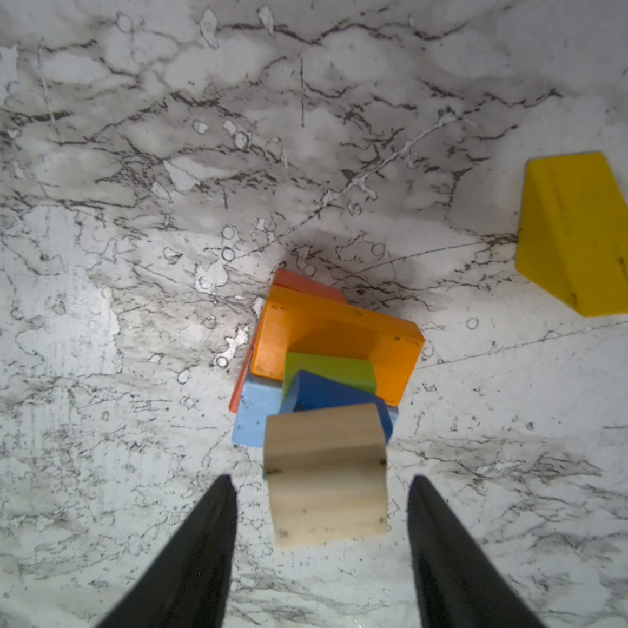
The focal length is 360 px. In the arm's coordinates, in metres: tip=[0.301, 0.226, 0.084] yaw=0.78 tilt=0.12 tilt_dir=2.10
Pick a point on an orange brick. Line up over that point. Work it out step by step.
Orange brick: pixel (304, 322)
Spot straight below the gripper: (320, 498)
Error right in the picture ≈ -0.004 m
Error up in the picture ≈ 0.028 m
Picture right, in the arm's axes = (cos(yaw), sin(yaw)) = (cos(0.78), sin(0.78)) = (0.711, 0.703)
Picture up, in the arm's axes = (-sin(yaw), cos(yaw)) = (-0.703, 0.711)
Move = error right × picture right + error up × picture up = -0.004 × (0.711, 0.703) + 0.028 × (-0.703, 0.711) = (-0.023, 0.017) m
Target = tip + move = (0.301, 0.226) + (-0.023, 0.017) = (0.278, 0.243) m
Length of the move = √((-0.023)² + 0.017²) = 0.029 m
Lined up before moving (within 0.02 m)? 0.029 ≥ 0.02, so no
